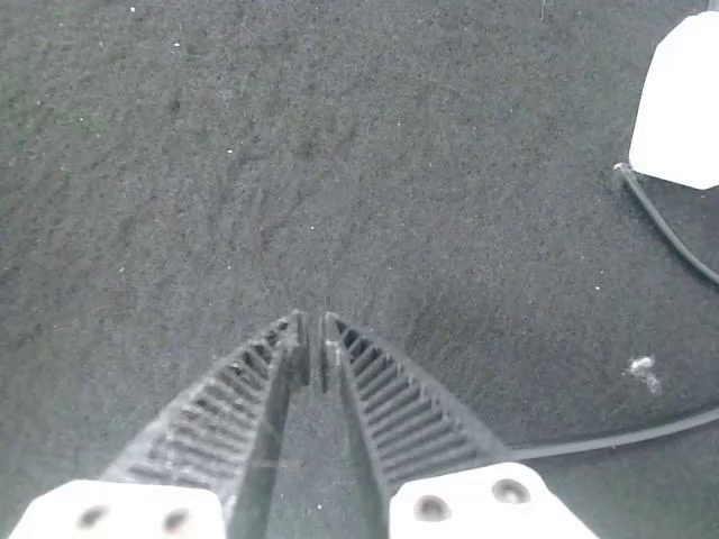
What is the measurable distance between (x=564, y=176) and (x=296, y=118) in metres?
0.094

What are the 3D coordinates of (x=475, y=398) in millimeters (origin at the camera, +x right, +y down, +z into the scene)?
(39, 43, 161)

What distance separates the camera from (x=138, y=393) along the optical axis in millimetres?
166

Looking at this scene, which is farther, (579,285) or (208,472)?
(579,285)

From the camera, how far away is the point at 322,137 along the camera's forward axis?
17.8 centimetres

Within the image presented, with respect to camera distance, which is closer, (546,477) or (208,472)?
(208,472)

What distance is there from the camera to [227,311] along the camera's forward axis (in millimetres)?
169

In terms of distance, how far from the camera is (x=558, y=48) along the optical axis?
18.0cm

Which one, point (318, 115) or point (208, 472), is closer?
point (208, 472)

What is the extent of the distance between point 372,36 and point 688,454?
6.75 inches

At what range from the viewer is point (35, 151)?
18.1 centimetres

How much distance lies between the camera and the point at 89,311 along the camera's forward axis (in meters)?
0.171

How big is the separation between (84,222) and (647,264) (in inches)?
7.41

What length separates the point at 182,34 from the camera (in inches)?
7.33

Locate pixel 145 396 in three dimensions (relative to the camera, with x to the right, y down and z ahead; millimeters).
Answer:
(-67, 44, 165)

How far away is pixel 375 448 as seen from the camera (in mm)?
91

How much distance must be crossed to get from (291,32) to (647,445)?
181 mm

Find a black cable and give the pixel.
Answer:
[667,230]
